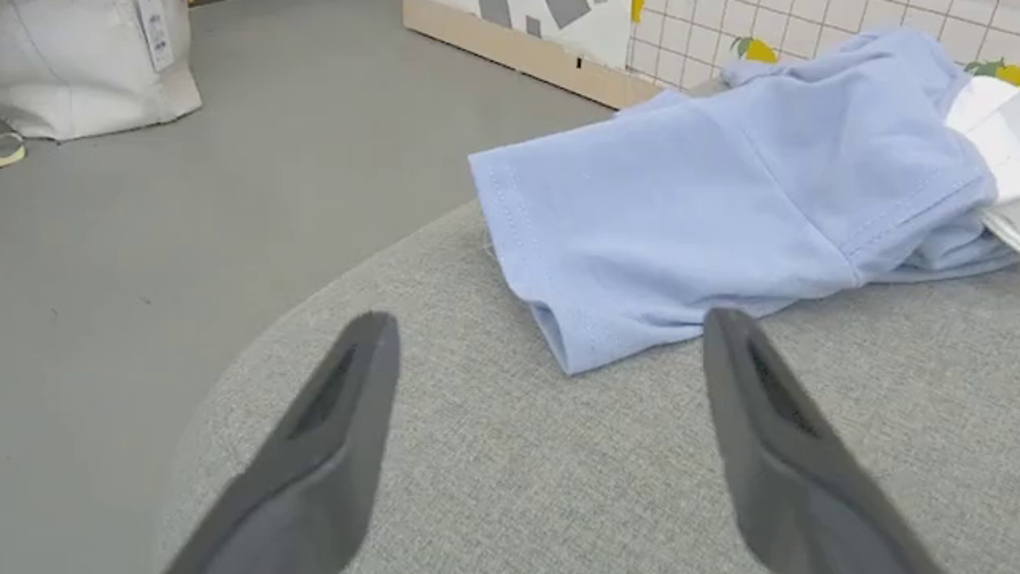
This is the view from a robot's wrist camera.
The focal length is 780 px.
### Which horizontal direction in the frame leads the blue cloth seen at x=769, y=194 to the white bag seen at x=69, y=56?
left

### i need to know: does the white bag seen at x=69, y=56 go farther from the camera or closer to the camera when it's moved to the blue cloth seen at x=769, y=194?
closer

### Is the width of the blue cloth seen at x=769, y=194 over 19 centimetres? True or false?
false

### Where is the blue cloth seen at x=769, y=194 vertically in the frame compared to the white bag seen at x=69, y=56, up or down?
down

